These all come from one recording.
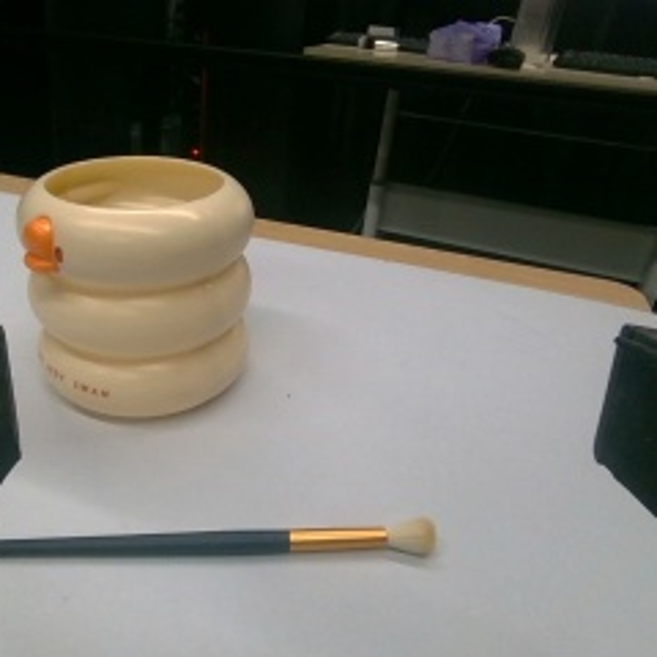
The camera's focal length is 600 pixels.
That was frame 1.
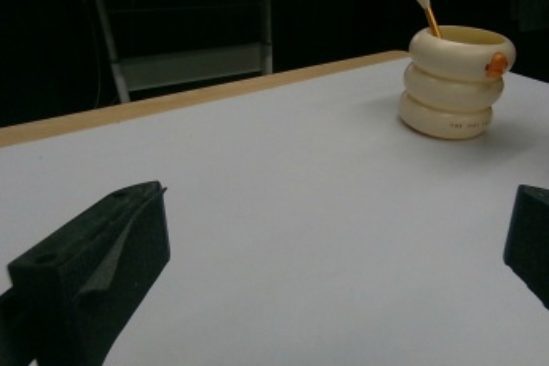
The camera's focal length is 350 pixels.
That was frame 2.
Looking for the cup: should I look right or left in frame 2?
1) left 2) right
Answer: 2
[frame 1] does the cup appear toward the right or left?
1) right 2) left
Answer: 2
